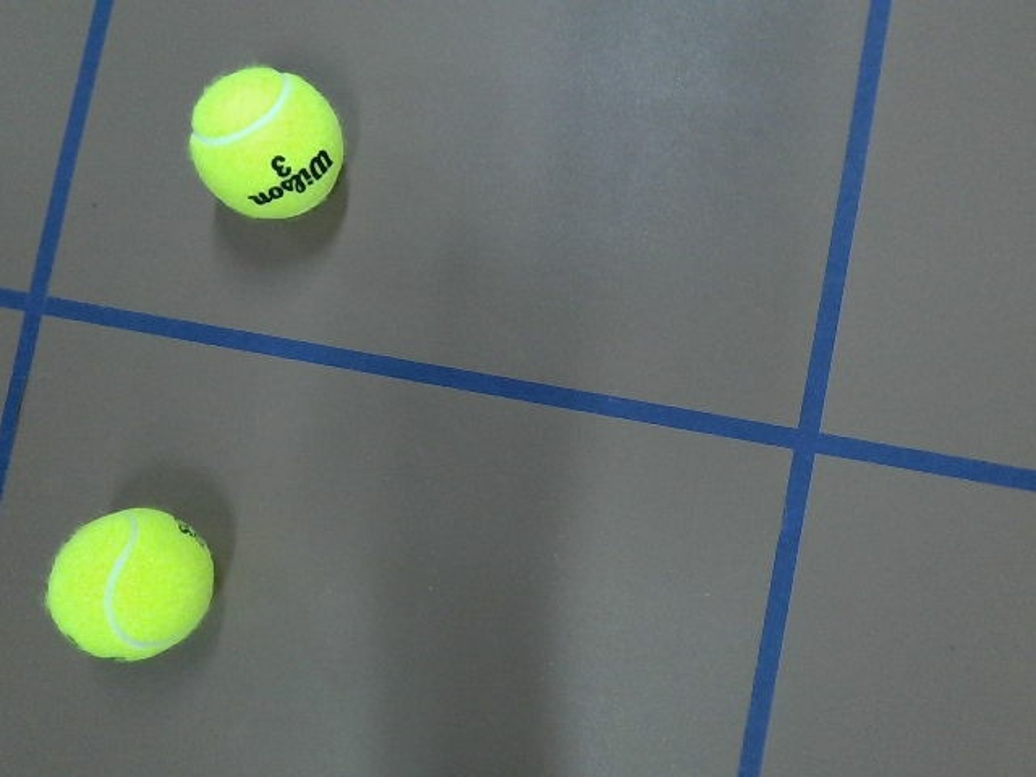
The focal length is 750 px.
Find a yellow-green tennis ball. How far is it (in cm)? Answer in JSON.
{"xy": [131, 578], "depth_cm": 32.2}
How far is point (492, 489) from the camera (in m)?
0.373
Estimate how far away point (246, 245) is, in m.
0.390
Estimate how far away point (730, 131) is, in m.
0.373
